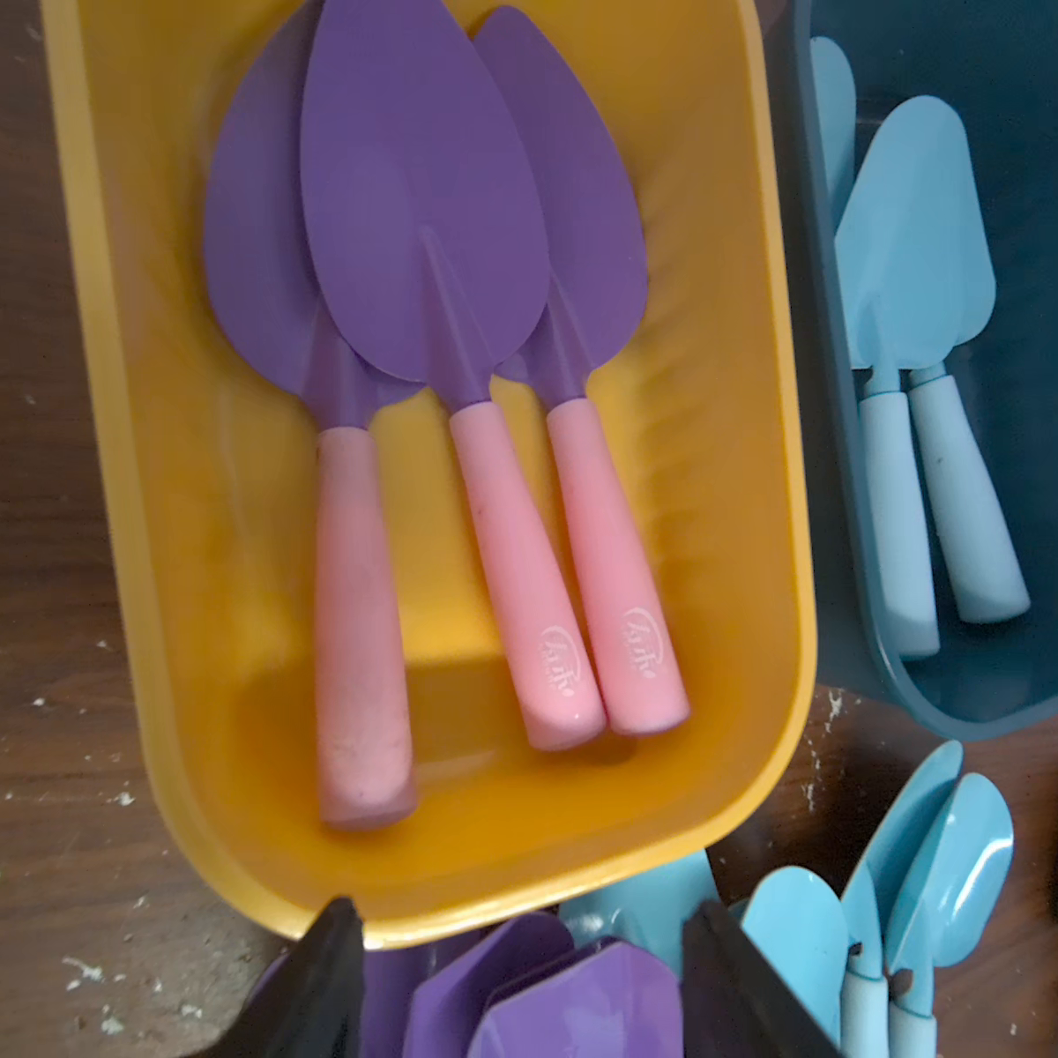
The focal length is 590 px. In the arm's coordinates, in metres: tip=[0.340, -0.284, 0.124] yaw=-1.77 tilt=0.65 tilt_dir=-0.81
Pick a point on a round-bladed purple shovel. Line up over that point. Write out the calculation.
Round-bladed purple shovel: at (596, 299)
Spot straight below the gripper: (418, 775)
Offset right in the picture ≈ 0.061 m
Offset up in the picture ≈ 0.133 m
Picture right, in the arm's axes = (cos(yaw), sin(yaw)) = (cos(-1.77), sin(-1.77)) = (-0.198, -0.980)
Picture up, in the arm's axes = (-sin(yaw), cos(yaw)) = (0.980, -0.198)
Move = offset right × picture right + offset up × picture up = 0.061 × (-0.198, -0.980) + 0.133 × (0.980, -0.198) = (0.118, -0.086) m
New position = tip + move = (0.340, -0.284) + (0.118, -0.086) = (0.458, -0.370) m
Length of the move = √(0.118² + (-0.086)²) = 0.146 m
Lined up before moving (within 0.02 m)? 0.146 ≥ 0.02, so no
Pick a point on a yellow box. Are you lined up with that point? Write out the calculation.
Yellow box: at (660, 799)
Spot straight below the gripper: (418, 775)
Offset right in the picture ≈ 0.063 m
Offset up in the picture ≈ -0.009 m
Picture right, in the arm's axes = (cos(yaw), sin(yaw)) = (cos(-1.77), sin(-1.77)) = (-0.198, -0.980)
Picture up, in the arm's axes = (-sin(yaw), cos(yaw)) = (0.980, -0.198)
Move = offset right × picture right + offset up × picture up = 0.063 × (-0.198, -0.980) + (-0.009) × (0.980, -0.198) = (-0.021, -0.060) m
New position = tip + move = (0.340, -0.284) + (-0.021, -0.060) = (0.319, -0.344) m
Length of the move = √((-0.021)² + (-0.060)²) = 0.064 m
Lined up (within 0.02 m)? 0.064 ≥ 0.02, so no
